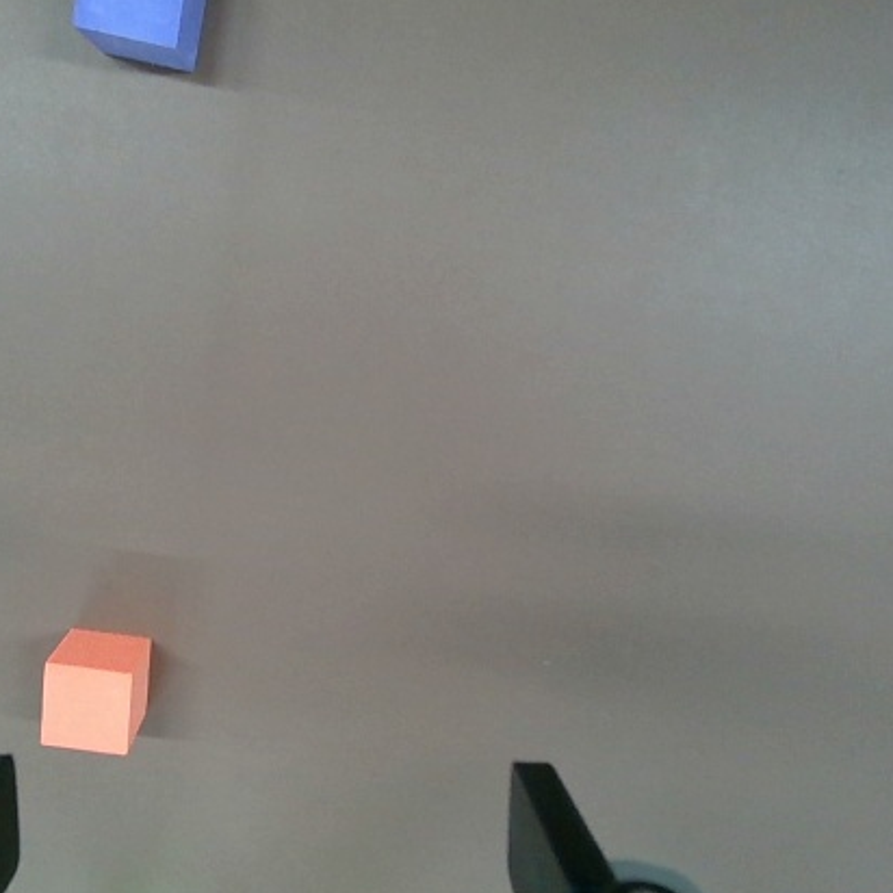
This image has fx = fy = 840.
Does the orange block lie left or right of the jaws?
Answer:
In the photo, the orange block is found to the left of the gripper.
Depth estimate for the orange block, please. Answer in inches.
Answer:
Seen from the camera, the orange block lies at a depth of 22.2 inches.
